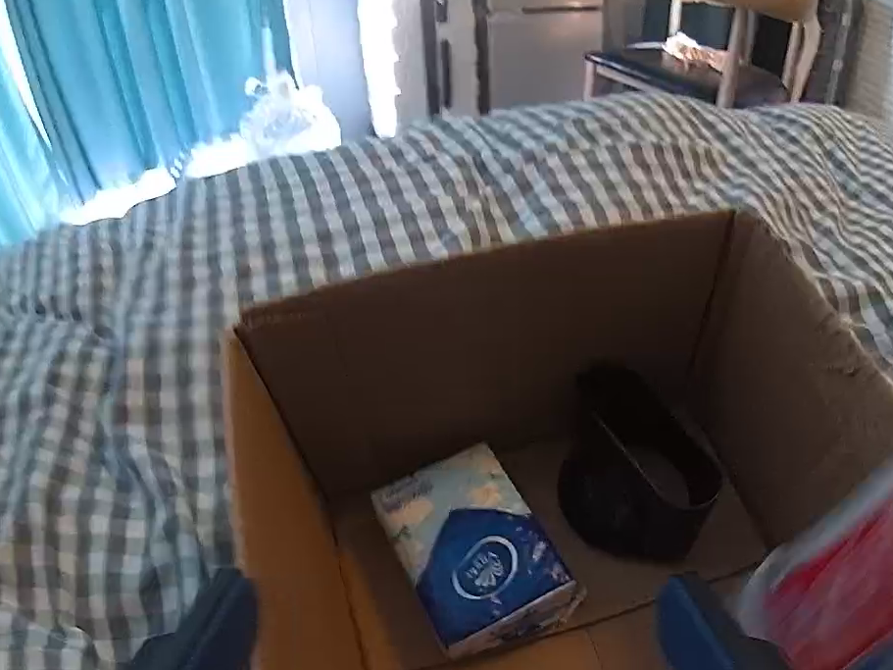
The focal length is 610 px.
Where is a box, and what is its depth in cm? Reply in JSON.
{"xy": [488, 576], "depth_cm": 21.4}
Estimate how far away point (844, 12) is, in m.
1.632
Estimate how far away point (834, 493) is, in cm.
18.2
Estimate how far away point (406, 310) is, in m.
0.197
